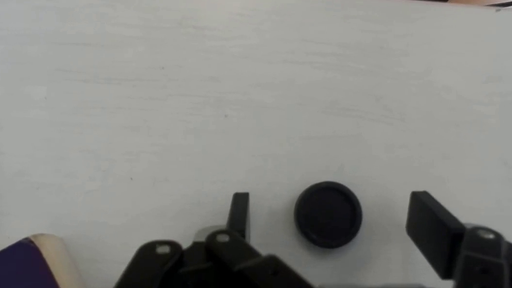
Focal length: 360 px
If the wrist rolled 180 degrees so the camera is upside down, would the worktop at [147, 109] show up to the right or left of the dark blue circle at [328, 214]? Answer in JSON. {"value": "right"}
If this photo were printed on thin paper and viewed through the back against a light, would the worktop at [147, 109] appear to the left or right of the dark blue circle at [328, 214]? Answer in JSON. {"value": "right"}
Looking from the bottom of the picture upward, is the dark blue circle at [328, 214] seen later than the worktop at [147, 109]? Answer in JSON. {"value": "no"}
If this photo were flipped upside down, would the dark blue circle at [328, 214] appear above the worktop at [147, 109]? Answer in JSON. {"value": "yes"}
